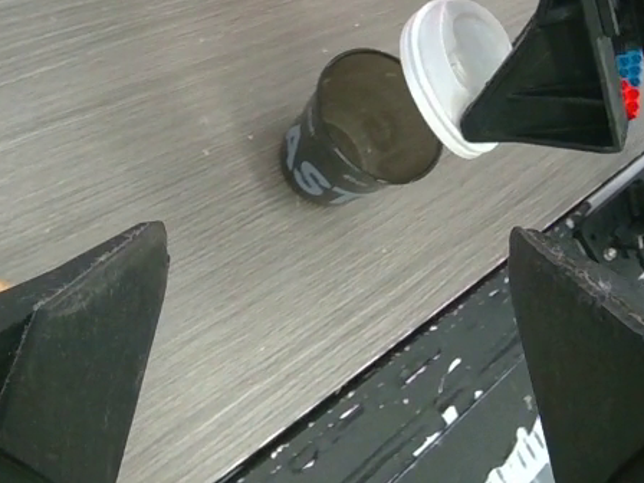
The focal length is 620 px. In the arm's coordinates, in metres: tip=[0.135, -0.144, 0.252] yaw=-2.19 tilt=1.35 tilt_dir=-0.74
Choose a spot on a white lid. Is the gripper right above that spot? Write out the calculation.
White lid: pixel (454, 36)
Going straight down, the gripper lands at: (134, 357)
Gap right in the image ≈ 0.108 m
Gap up in the image ≈ 0.147 m
Image right, in the arm's axes = (cos(yaw), sin(yaw)) = (cos(-2.19), sin(-2.19)) = (-0.580, -0.814)
Image up, in the arm's axes = (-sin(yaw), cos(yaw)) = (0.814, -0.580)
Move = gap right × image right + gap up × image up = 0.108 × (-0.580, -0.814) + 0.147 × (0.814, -0.580) = (0.057, -0.173) m
Goal = tip + move = (0.135, -0.144) + (0.057, -0.173) = (0.192, -0.317) m
Length of the move = √(0.057² + (-0.173)²) = 0.182 m
Lined up (within 0.02 m)? 0.182 ≥ 0.02, so no
